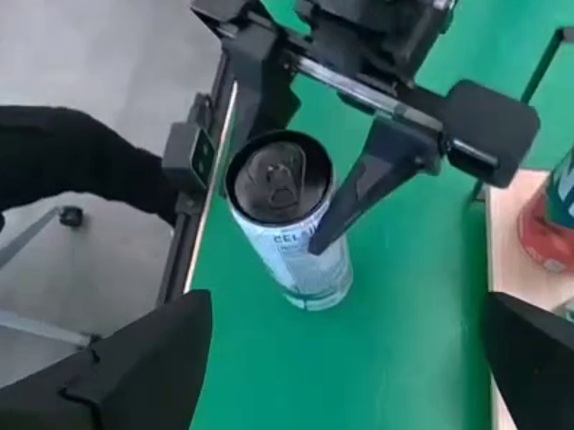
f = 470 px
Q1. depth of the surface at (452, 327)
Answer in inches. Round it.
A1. about 14 in

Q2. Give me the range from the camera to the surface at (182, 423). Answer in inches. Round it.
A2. about 3 in

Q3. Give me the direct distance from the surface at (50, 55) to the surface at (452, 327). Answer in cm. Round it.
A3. about 173 cm

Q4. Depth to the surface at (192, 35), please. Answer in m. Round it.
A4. about 1.60 m

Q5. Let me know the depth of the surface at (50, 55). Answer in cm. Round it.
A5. about 166 cm

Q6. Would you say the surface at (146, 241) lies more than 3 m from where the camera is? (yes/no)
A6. no

